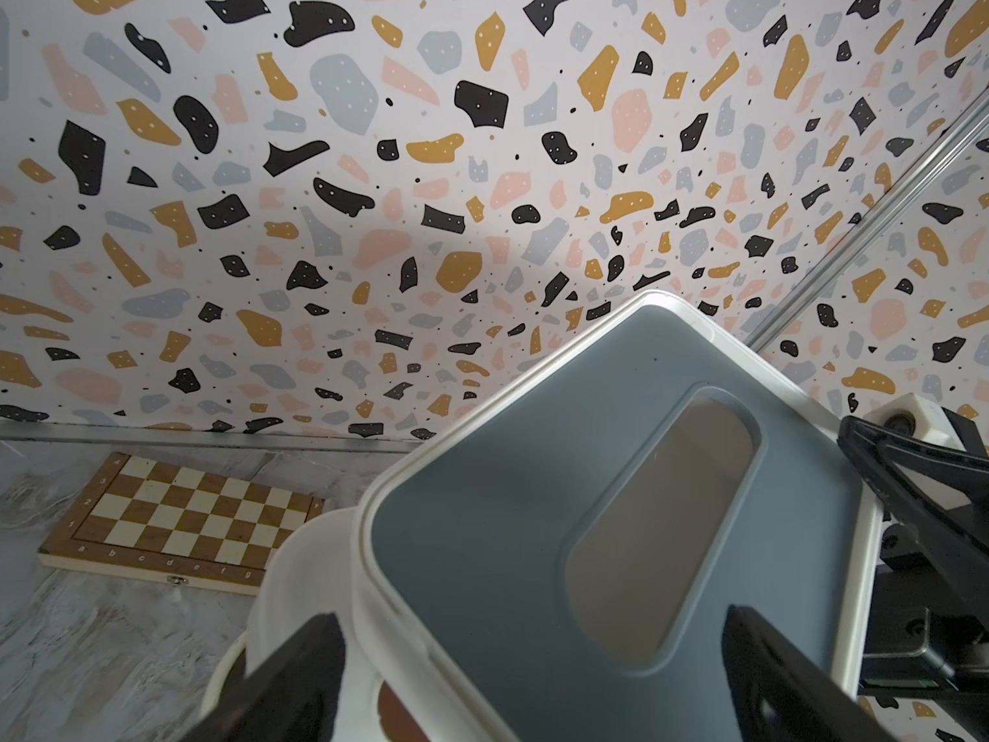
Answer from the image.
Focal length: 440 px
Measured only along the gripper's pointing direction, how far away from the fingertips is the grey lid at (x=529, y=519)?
Something like 42 mm.

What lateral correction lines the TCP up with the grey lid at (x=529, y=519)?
Something like 3 mm left.

